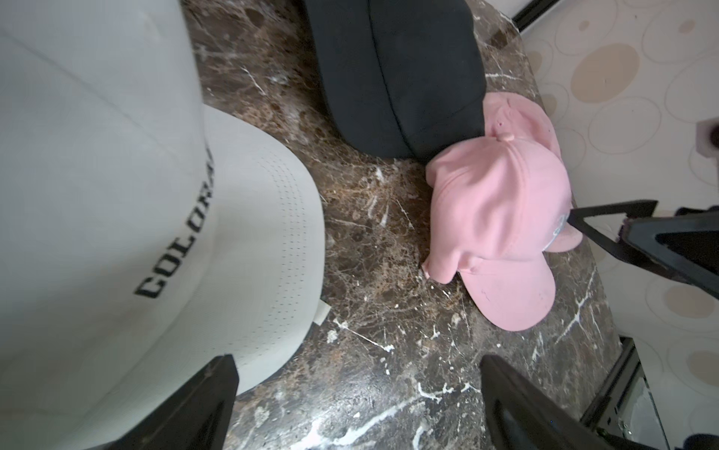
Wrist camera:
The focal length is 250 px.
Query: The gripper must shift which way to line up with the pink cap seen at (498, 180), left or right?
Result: Right
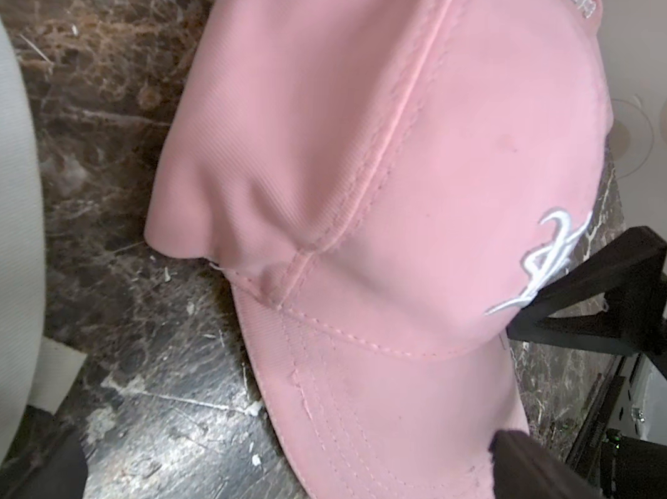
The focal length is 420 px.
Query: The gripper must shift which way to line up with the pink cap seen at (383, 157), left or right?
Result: Right
